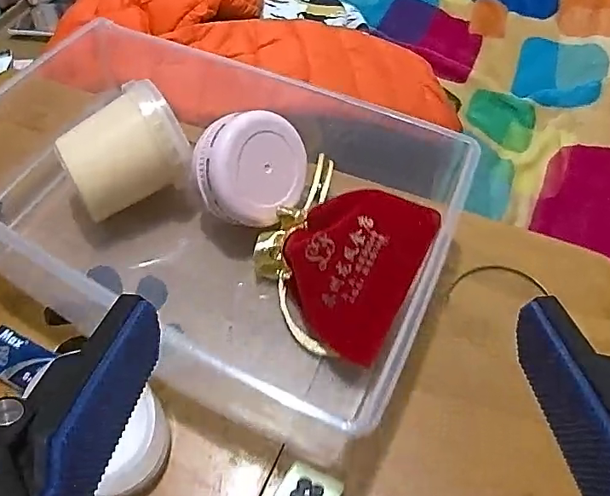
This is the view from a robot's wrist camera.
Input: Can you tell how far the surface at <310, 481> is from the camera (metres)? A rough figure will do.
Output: ~0.21 metres.
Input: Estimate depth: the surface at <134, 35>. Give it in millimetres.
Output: ~306 millimetres.
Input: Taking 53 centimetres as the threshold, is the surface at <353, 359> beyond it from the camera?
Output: No.
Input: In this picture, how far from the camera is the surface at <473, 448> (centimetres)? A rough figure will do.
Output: ~24 centimetres.
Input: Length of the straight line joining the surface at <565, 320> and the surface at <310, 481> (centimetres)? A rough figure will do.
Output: ~15 centimetres.
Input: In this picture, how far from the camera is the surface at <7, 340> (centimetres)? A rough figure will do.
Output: ~25 centimetres.
